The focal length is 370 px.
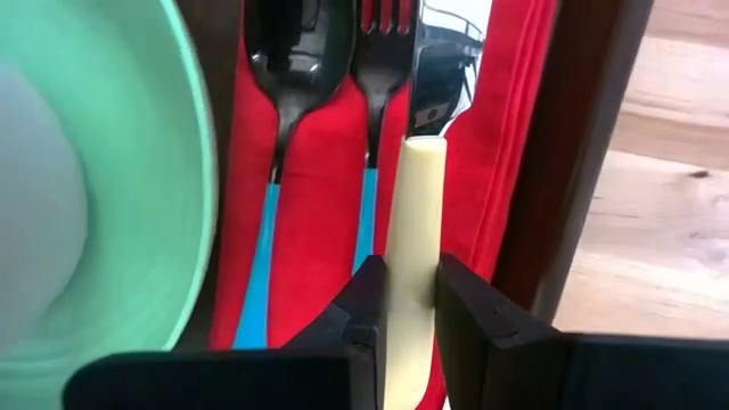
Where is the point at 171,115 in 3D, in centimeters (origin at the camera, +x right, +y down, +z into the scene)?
(-8.1, -3.7, 14.9)

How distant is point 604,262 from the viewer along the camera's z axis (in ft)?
0.523

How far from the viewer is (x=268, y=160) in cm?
15.2

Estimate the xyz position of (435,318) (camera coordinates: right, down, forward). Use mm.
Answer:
(17, 28, 92)

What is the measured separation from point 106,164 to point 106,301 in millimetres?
62

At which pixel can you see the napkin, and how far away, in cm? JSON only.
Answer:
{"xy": [325, 160], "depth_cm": 15.1}

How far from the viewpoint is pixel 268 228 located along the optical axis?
15.7 cm

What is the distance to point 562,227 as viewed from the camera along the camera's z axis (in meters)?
0.137

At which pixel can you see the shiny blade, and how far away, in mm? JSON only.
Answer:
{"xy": [448, 63], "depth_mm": 96}

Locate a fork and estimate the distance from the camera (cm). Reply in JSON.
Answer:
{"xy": [378, 68], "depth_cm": 14.1}

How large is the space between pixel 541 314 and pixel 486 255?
0.102 ft

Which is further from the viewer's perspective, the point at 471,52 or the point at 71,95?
the point at 71,95

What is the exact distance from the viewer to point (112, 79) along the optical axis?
15.1 cm

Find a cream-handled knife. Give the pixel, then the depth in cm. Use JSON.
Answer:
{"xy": [416, 195], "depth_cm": 9.8}

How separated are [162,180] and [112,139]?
28 mm

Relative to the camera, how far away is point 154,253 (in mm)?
158

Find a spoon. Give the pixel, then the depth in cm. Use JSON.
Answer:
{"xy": [285, 68], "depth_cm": 14.3}

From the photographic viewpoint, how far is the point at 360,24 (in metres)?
0.138

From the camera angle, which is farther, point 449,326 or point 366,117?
point 366,117

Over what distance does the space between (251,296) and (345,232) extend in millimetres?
51

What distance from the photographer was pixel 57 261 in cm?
13.5

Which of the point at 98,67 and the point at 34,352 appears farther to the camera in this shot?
the point at 34,352
